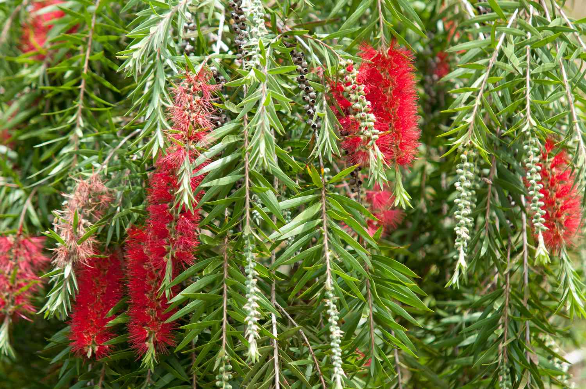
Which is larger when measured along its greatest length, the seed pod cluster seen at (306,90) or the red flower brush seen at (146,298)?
The red flower brush.
